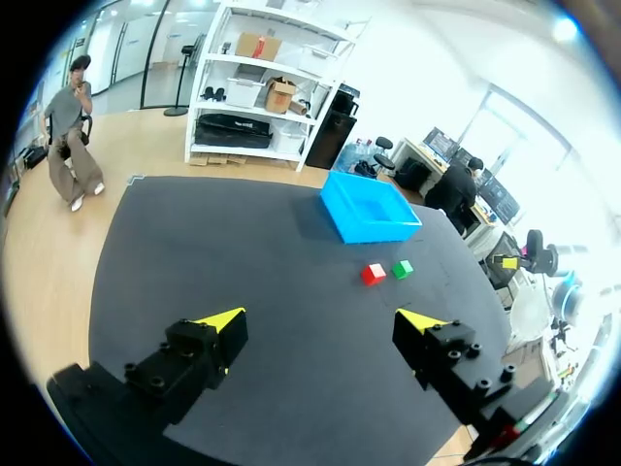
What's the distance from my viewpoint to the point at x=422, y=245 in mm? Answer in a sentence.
It's about 564 millimetres away.
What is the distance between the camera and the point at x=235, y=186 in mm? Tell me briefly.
About 398 millimetres from the camera.
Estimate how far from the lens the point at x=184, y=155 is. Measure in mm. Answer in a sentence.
That's 1471 millimetres.
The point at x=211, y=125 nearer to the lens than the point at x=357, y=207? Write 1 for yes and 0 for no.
0
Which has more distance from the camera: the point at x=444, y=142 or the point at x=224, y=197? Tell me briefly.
Probably the point at x=444, y=142.
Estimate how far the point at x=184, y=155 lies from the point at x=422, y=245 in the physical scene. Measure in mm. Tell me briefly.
Straight line: 1959 millimetres.
